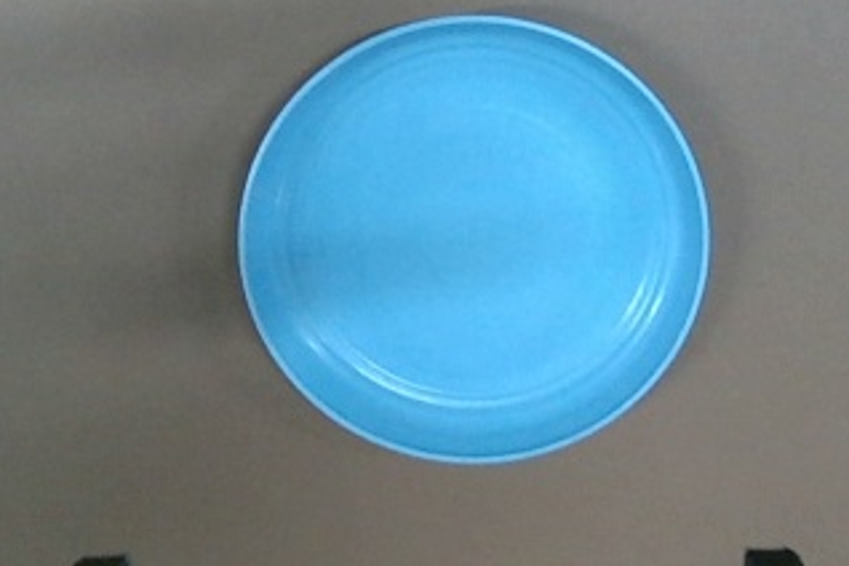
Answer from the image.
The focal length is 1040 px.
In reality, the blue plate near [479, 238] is 19.7 centimetres wide.
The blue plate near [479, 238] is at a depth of 45.4 centimetres.
